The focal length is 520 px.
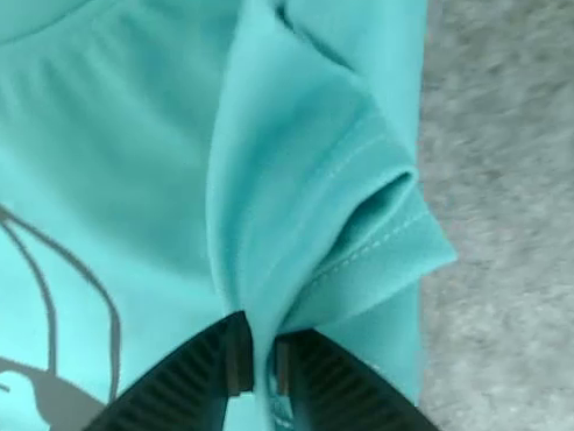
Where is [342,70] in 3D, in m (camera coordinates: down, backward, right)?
(-0.035, -0.128, 0.013)

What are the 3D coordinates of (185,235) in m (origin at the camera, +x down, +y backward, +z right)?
(0.006, -0.146, -0.028)

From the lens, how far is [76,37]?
5.23 inches

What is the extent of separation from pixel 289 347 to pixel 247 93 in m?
0.062

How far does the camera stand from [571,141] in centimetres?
14.2

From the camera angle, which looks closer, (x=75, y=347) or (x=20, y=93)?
(x=20, y=93)

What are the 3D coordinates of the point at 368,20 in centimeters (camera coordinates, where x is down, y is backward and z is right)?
(-4.6, -12.5, 1.9)

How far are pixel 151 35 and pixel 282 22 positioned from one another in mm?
33

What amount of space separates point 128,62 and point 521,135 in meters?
0.104

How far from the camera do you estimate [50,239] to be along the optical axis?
15.8cm

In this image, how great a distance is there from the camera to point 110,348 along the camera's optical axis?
6.67 inches

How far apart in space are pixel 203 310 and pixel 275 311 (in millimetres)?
37

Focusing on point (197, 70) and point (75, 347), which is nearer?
point (197, 70)

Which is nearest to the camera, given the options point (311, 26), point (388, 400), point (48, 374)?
point (388, 400)

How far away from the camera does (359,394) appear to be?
0.101m

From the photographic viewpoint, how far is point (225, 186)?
0.136 meters

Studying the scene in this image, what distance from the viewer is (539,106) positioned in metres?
0.140

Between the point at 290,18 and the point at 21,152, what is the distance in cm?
7.8

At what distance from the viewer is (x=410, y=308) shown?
0.149 meters

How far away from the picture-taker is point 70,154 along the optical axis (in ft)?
0.461

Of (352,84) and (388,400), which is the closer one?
(388,400)

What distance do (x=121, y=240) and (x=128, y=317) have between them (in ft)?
0.104

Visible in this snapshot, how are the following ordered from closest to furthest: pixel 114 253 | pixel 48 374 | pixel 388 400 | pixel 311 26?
1. pixel 388 400
2. pixel 311 26
3. pixel 114 253
4. pixel 48 374
